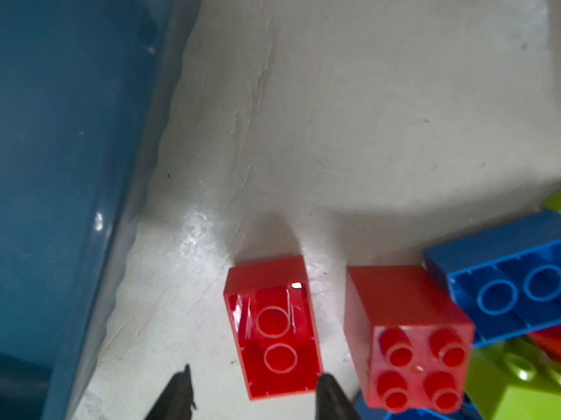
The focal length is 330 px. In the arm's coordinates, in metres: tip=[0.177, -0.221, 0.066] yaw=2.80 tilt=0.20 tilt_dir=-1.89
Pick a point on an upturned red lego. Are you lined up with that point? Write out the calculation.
Upturned red lego: pixel (273, 327)
Where the gripper would land: (258, 333)
Offset right in the picture ≈ 0.005 m
Offset up in the picture ≈ 0.003 m
Picture right, in the arm's axes = (cos(yaw), sin(yaw)) = (cos(2.80), sin(2.80)) = (-0.942, 0.335)
Picture up, in the arm's axes = (-sin(yaw), cos(yaw)) = (-0.335, -0.942)
Move = offset right · picture right + offset up · picture up = 0.005 · (-0.942, 0.335) + 0.003 · (-0.335, -0.942) = (-0.006, -0.001) m
New position = tip + move = (0.177, -0.221) + (-0.006, -0.001) = (0.171, -0.222) m
Distance to move = √((-0.006)² + (-0.001)²) = 0.006 m
Lined up (within 0.02 m)? 0.006 < 0.02, so yes
